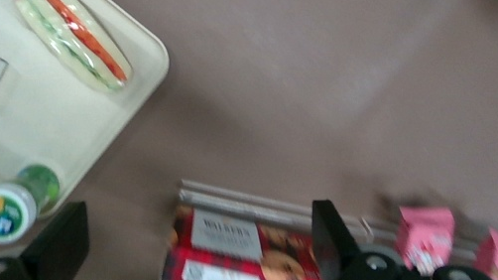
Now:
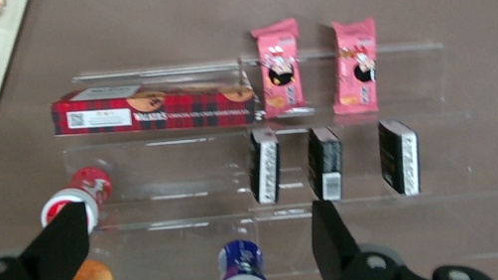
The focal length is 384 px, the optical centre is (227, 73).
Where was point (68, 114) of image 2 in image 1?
[187, 262]
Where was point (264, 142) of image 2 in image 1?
out of view
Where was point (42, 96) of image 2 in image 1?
[129, 191]
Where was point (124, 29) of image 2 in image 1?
[251, 148]
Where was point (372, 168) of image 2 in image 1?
out of view
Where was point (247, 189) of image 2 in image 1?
out of view
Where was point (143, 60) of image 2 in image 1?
[258, 188]
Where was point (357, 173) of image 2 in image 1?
out of view
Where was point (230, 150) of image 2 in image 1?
out of view
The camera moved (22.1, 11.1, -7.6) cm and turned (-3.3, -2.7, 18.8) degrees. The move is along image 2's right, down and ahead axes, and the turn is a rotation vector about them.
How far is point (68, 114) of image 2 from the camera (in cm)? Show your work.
Same point in image 1: (187, 262)
Lens distortion: small
Without the rotation = (187, 262) rotated by (3.3, 2.7, -18.8) degrees = (263, 235)
Parallax in x = 263 - 68 = 195 px
Pixels from centre = 263 - 227 = 36 px
Depth = (focal length * move right - pixels from centre * move ahead) / parallax = (384 * 22.1 - 36 * (-7.6)) / 195 = (8486.4 - (-273.6)) / 195 = 8760 / 195 = 44.9 cm
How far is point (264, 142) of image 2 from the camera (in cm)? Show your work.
Same point in image 1: out of view, so can't triangulate
Estimated depth: about 42.4 cm
